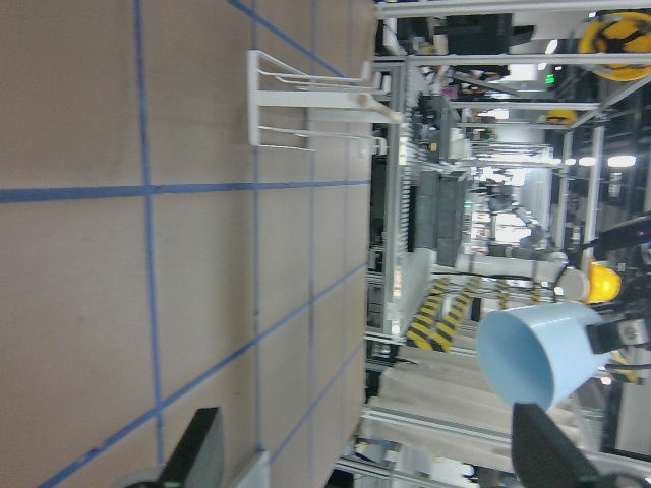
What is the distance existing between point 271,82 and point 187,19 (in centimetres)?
21.5

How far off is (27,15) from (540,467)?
16.68 inches

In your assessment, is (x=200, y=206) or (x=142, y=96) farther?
(x=200, y=206)

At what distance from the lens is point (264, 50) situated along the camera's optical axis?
27.50 inches

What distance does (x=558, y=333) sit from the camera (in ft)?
1.374

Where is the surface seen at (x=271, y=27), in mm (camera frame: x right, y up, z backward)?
(-93, 321, -709)

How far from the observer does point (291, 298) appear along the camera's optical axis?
88.8cm

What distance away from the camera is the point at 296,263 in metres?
0.895

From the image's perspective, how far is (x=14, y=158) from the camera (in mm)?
348

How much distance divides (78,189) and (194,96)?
0.653ft

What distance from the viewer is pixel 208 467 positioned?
0.415ft

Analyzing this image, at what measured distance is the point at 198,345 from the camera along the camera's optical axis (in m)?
0.608

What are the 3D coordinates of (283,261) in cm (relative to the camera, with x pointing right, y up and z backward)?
(-8.9, -3.3, -83.7)

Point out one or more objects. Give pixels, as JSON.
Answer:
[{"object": "cup", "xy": [540, 350]}]

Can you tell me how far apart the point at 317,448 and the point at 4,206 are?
3.097 ft

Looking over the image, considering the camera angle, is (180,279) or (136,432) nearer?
(136,432)

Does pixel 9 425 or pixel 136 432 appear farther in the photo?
pixel 136 432

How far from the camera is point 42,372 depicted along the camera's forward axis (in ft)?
1.272
